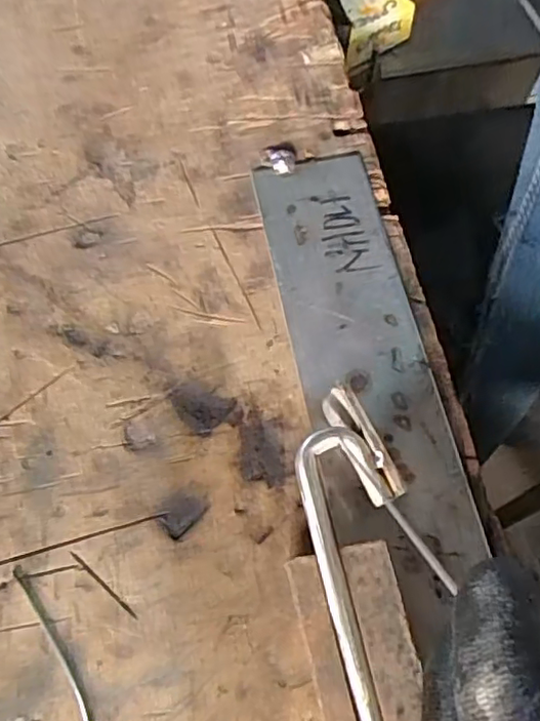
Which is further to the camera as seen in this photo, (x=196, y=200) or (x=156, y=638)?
(x=196, y=200)

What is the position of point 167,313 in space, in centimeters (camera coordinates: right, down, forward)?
(-3.8, -1.6, 22.7)

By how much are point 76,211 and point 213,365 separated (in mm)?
88

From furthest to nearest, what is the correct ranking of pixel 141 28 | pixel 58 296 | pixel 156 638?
pixel 141 28
pixel 58 296
pixel 156 638

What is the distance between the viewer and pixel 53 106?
0.274 meters

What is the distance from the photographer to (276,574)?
182 mm

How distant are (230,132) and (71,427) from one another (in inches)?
5.61

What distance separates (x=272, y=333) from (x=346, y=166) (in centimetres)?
8.2

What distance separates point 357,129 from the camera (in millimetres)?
274

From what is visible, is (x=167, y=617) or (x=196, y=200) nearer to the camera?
(x=167, y=617)

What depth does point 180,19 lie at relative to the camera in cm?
30.0

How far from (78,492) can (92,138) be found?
0.505 ft

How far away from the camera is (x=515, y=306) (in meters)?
0.268

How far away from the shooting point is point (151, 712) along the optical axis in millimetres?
162

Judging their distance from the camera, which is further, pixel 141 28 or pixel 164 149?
pixel 141 28

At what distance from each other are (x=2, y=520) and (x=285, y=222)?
15.1 cm

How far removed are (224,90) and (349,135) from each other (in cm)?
5.8

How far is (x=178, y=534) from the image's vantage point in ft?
0.614

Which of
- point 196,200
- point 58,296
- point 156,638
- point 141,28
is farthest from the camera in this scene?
point 141,28

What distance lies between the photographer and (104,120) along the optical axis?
0.271 metres

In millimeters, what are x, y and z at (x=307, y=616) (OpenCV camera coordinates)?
(10, 69, 158)

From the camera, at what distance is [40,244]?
0.787 ft

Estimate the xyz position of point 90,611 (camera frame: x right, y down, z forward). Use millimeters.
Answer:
(-55, 77, 174)
